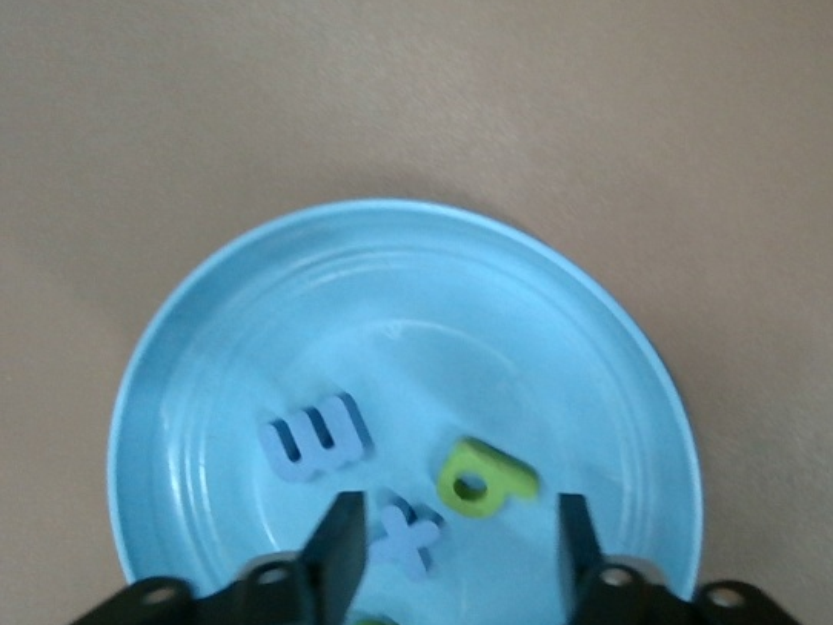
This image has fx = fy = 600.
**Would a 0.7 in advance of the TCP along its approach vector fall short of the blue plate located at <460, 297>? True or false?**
true

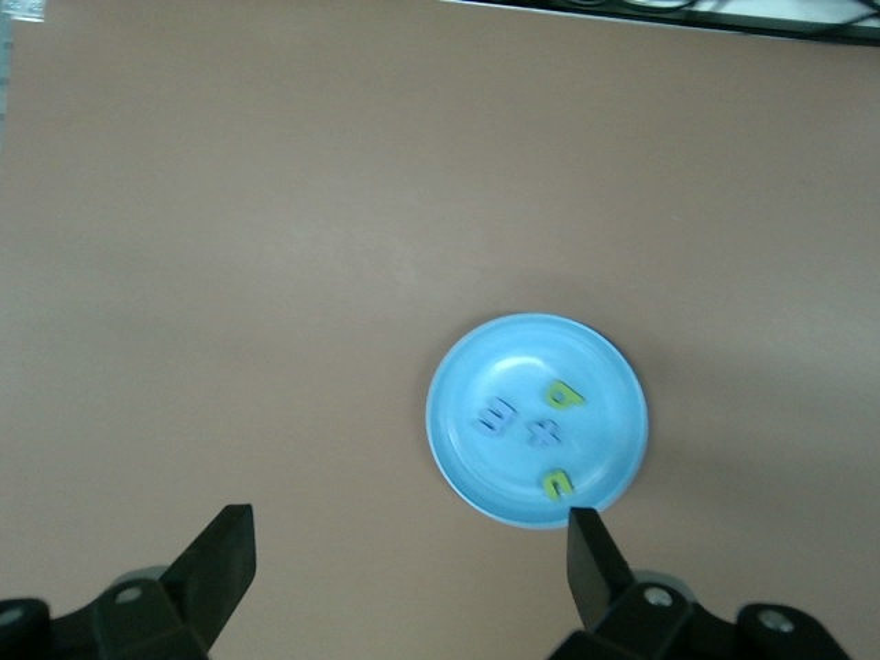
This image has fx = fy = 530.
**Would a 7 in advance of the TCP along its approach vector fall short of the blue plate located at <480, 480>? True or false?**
true

